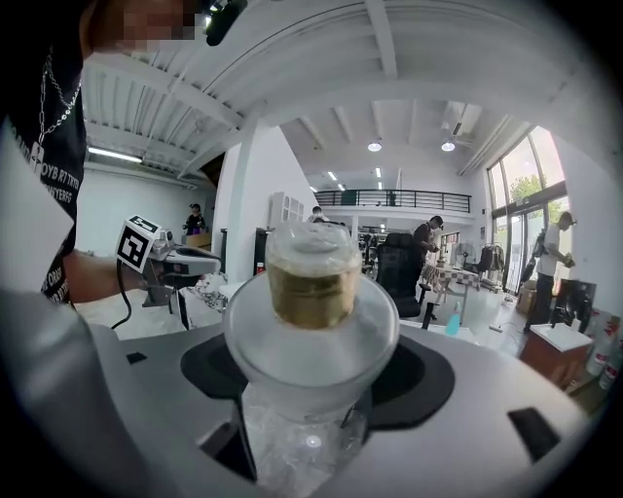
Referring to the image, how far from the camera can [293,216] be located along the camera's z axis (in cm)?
336.7

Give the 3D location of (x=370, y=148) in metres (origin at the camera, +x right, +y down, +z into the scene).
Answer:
(2.315, -3.992, 5.054)

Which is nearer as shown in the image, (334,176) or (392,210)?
(392,210)

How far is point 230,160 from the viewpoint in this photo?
81.88 inches

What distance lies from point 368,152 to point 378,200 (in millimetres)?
2472

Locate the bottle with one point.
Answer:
(310, 316)

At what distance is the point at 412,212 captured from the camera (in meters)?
5.50

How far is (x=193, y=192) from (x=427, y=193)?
9.00 m

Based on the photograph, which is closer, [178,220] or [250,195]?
[250,195]

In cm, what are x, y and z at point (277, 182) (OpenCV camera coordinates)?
(-78.5, -146.0, 310.2)

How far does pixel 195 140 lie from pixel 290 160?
2.20m

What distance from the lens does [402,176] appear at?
19.226 feet

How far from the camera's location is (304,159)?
7197 mm

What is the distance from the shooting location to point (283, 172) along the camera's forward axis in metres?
3.23

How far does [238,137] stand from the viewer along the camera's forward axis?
5.738 feet

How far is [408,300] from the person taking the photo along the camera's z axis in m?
1.33

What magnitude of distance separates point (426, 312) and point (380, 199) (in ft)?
22.32

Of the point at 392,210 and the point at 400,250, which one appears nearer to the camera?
the point at 400,250
